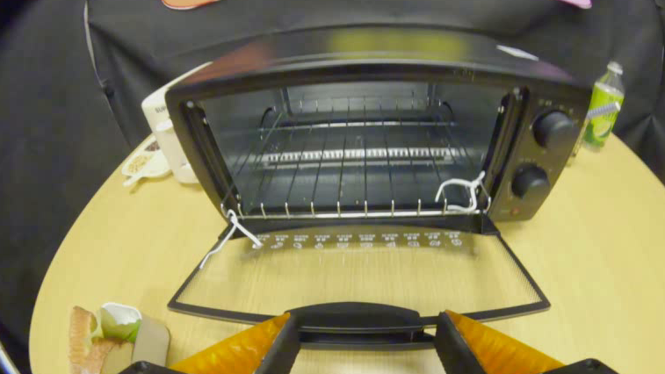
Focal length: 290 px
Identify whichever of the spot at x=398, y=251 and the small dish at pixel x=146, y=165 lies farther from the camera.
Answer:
the small dish at pixel x=146, y=165
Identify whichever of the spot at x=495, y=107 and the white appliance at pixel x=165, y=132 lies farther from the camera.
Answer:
the white appliance at pixel x=165, y=132
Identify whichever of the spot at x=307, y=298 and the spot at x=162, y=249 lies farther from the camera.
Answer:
the spot at x=162, y=249
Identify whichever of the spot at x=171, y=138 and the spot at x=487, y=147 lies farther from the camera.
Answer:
the spot at x=171, y=138
